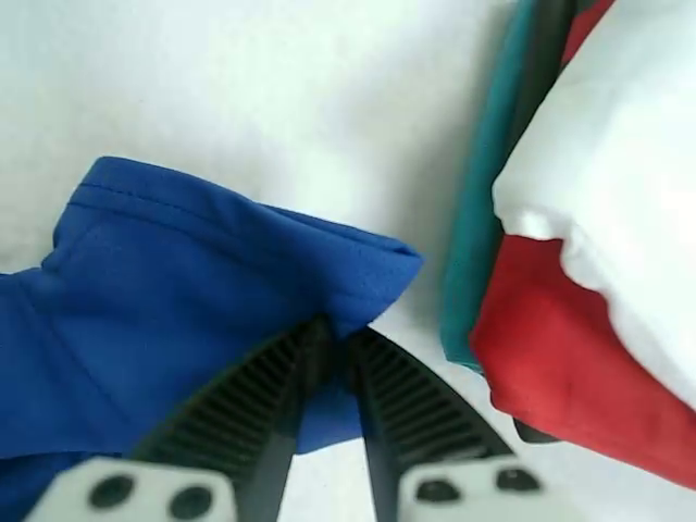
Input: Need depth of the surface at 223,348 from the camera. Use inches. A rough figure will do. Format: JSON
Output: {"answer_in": 6}
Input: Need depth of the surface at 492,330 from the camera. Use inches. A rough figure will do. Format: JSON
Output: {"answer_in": 5}
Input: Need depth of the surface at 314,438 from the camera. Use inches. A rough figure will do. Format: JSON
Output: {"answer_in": 6}
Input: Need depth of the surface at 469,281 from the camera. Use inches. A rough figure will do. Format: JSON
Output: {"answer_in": 6}
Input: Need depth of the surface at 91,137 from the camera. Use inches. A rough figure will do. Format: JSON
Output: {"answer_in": 7}
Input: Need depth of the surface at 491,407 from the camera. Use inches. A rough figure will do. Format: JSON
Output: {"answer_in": 7}
